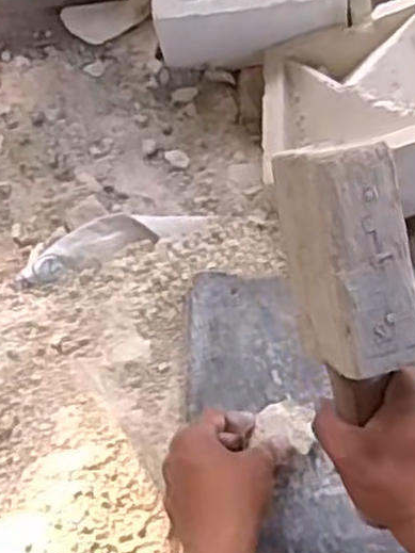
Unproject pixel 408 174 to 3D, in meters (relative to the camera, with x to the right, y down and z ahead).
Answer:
(0.183, -0.094, 0.711)

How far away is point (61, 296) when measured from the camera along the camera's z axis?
73.2cm

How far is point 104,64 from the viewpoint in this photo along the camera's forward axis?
2.915ft

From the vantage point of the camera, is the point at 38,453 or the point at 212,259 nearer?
the point at 38,453

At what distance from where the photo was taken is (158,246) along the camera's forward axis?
74.8cm

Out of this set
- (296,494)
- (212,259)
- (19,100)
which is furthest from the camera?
(19,100)

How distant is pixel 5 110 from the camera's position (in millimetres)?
869

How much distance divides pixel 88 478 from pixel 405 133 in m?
0.395

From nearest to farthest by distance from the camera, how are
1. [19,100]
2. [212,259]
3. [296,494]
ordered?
[296,494]
[212,259]
[19,100]

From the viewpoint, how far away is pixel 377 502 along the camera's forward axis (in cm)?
46.7

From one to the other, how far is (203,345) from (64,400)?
12.4cm

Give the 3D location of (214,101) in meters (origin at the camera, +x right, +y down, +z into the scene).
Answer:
(0.009, -0.193, 0.867)

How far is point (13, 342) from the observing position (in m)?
0.707

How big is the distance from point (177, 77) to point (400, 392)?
0.509 m

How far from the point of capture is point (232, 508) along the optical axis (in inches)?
19.49

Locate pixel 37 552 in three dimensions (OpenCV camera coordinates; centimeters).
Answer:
(-12.7, 20.8, 59.5)

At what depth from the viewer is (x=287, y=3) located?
0.786 metres

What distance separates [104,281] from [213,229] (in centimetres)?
12.2

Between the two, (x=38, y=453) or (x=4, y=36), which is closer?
(x=38, y=453)

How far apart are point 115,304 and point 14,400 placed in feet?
0.393

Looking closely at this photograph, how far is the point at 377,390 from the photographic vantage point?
0.496 metres

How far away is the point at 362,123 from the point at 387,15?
128 mm
